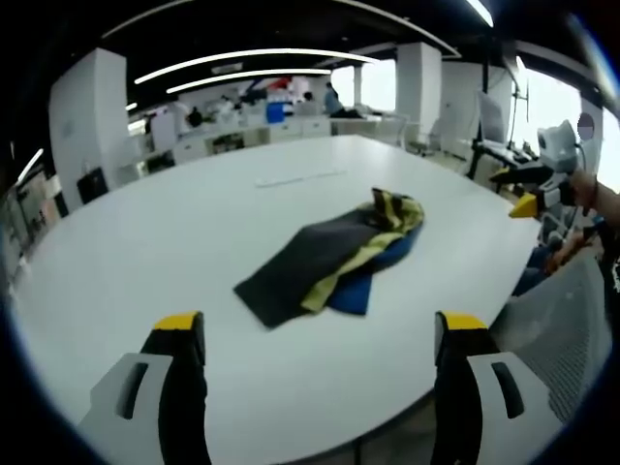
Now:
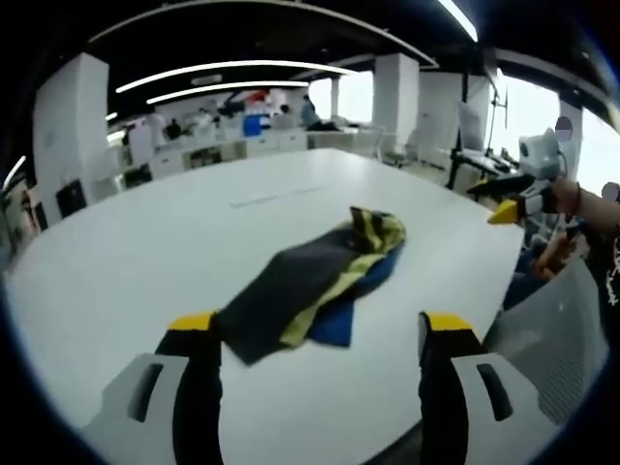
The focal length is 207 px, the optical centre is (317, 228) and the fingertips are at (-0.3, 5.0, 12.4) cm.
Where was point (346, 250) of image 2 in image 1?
[367, 227]
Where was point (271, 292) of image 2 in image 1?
[294, 262]
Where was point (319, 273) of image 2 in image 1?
[340, 247]
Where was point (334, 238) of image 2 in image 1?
[356, 217]
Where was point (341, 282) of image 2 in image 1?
[361, 255]
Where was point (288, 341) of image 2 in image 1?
[309, 306]
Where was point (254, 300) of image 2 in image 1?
[278, 270]
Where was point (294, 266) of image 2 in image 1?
[316, 240]
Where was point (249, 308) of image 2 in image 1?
[273, 277]
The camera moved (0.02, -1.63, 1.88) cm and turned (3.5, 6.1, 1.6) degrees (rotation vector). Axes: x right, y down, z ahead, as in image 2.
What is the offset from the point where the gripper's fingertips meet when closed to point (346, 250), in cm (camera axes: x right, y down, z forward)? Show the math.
Match in image 1: (367, 227)
Lens distortion: small
With the camera's turn undone = (367, 227) rotated by (-3.5, -6.1, -1.6) degrees = (344, 238)
Disparity in y = 238 - 250 = -12 px
Pixels from centre = 238 - 228 = 10 px
Depth = (focal length × move down - pixels from centre × move ahead) / disparity = (207 × (-1.63) - 10 × 1.88) / (-12) = (-337.41 - 18.8) / (-12) = -356.21 / (-12) = 29.7 cm
Right of the camera = (x - centre x) × depth / focal length = (346 - 317) × 29.7 / 207 = 4.2 cm
Down from the camera = (y - centre y) × depth / focal length = (250 - 228) × 29.7 / 207 = 3.2 cm
From the fingertips = (right, down, depth) - fingertips = (4.2, 3.2, 29.7) - (-0.3, 5.0, 12.4) = (4.5, -1.8, 17.3) cm
Is that point where the fingertips would close? no
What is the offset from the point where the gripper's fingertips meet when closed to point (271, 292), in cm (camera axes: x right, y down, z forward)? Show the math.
Match in image 1: (294, 262)
Lens distortion: too large to triangulate
Estimated depth ≈ 23.9 cm
Right of the camera ≈ -5.6 cm
Down from the camera ≈ 7.7 cm
From the fingertips = (right, down, depth) - fingertips = (-5.6, 7.7, 23.9) - (-0.3, 5.0, 12.4) = (-5.3, 2.7, 11.5) cm
Is that point where the fingertips would close? no
